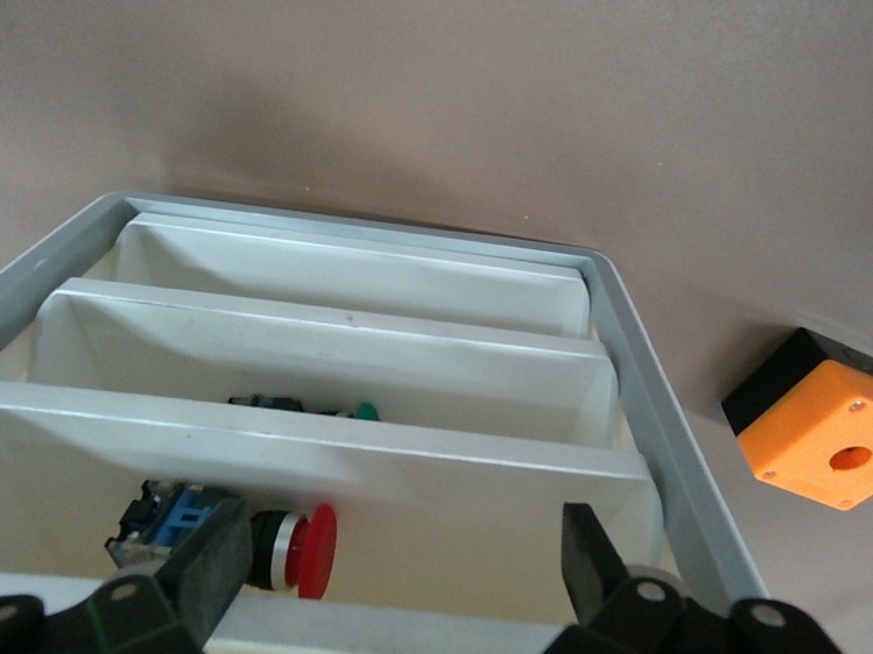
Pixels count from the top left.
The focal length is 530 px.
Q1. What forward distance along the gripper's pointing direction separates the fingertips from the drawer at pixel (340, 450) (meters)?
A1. Roughly 0.026 meters.

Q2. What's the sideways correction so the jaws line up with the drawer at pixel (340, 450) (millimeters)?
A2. It's 26 millimeters to the left.

